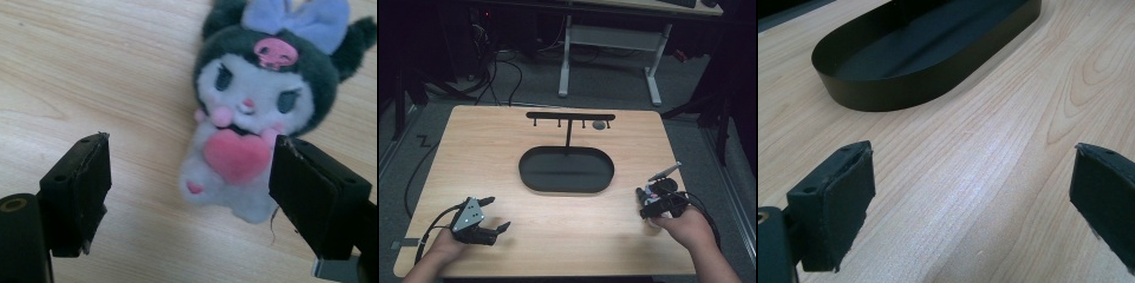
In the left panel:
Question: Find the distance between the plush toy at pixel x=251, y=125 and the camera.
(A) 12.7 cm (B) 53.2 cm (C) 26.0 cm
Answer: A

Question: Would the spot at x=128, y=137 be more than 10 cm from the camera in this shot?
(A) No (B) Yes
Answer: B

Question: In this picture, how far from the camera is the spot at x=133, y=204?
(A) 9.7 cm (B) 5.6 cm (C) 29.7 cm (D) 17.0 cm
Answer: D

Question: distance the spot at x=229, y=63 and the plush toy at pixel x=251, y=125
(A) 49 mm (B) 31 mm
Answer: B

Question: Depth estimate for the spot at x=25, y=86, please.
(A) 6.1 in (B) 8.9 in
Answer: A

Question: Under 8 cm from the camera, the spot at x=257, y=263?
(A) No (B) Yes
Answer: A

